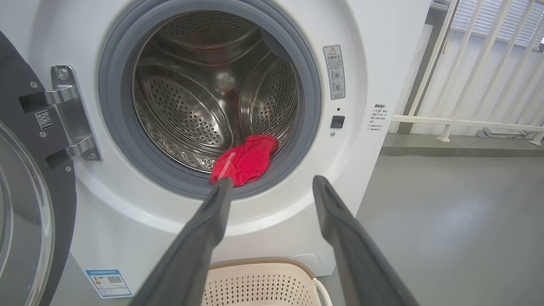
Please report the distance between the lens and pixel (354, 236).
Options: 46 millimetres | 67 millimetres | 31 millimetres
Answer: 67 millimetres
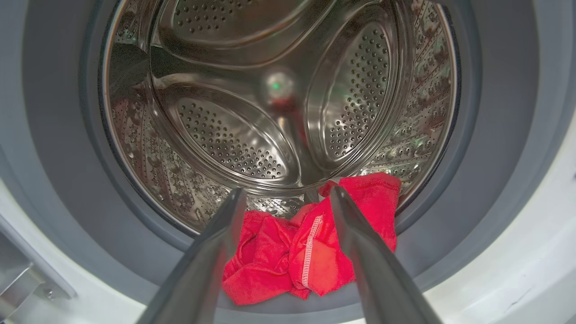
Please report the distance between the lens and the grey rubber seal at (58, 157).
Options: 91 millimetres | 267 millimetres | 53 millimetres | 156 millimetres
Answer: 156 millimetres
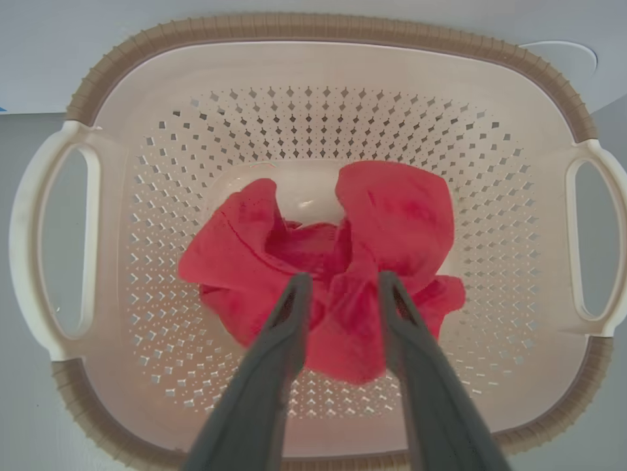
Please report the distance between the lens and pixel (78, 230).
Options: 134 millimetres | 443 millimetres | 244 millimetres | 74 millimetres
Answer: 244 millimetres
